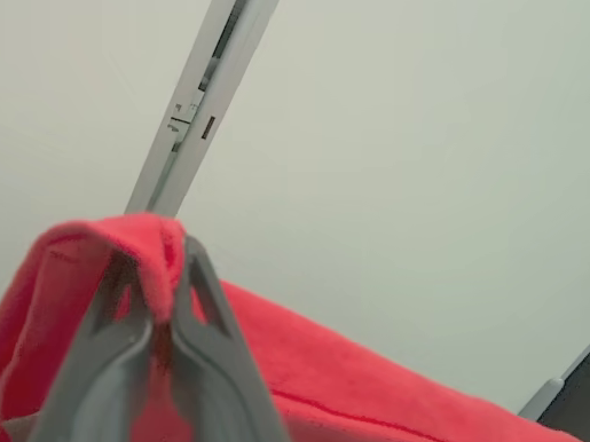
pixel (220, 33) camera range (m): 0.728
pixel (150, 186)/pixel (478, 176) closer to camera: pixel (150, 186)
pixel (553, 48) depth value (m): 0.972
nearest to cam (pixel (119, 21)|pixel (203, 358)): pixel (203, 358)
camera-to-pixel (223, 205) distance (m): 0.854
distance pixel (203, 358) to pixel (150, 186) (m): 0.737
